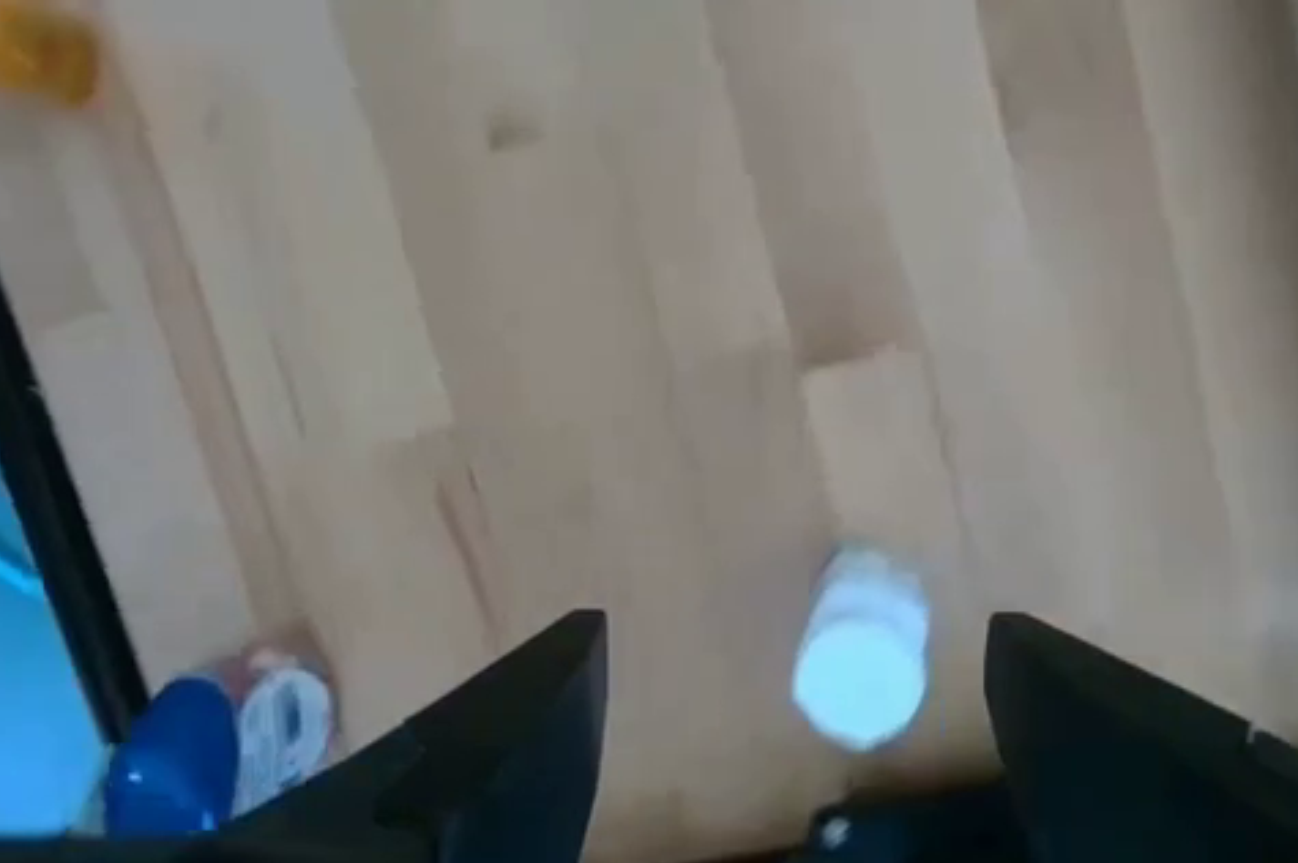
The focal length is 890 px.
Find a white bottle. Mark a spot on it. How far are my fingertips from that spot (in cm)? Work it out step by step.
Where the fingertips would meet: at (804, 642), depth ≈ 10.9 cm
White bottle: at (864, 651), depth ≈ 26.9 cm
Forward = object depth − fingertip depth = 26.9 − 10.9 = 16.0 cm
Right of the fingertips ≈ 3.4 cm
Down from the fingertips ≈ 3.0 cm
Straight-line distance = √(forward² + right² + down²) = √(16.0² + 3.4² + 3.0²) = 16.6 cm
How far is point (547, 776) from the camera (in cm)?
7.6
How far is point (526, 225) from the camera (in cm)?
34.2
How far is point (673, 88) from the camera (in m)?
0.328
